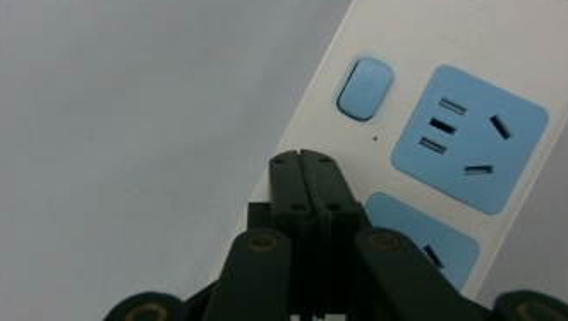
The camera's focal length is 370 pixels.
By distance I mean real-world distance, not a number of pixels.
The direct distance between pixel column 392, row 251 and pixel column 124, row 251 works out to 12 cm.
In this photo, of pixel column 392, row 251 and pixel column 145, row 14, the one closer to the camera is pixel column 392, row 251.
distance from pixel column 431, row 110 to pixel column 157, row 158 is roughly 10 cm
Measured in 3D, the distance from pixel column 390, row 2 to pixel column 145, row 14 is 10 cm.
In camera coordinates, pixel column 157, row 158 has a depth of 15 cm.
